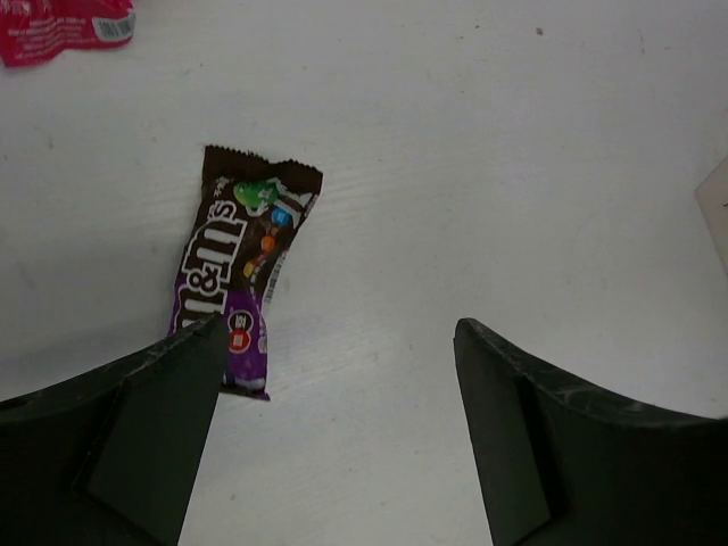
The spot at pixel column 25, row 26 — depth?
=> 0.183 m
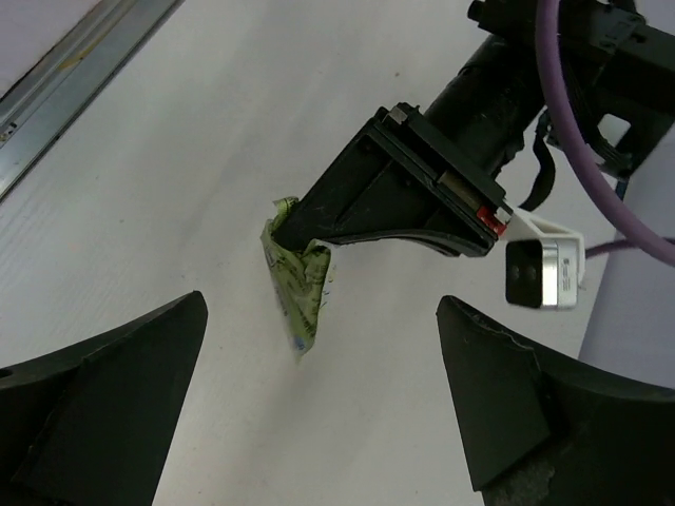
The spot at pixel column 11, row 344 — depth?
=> 0.293 m
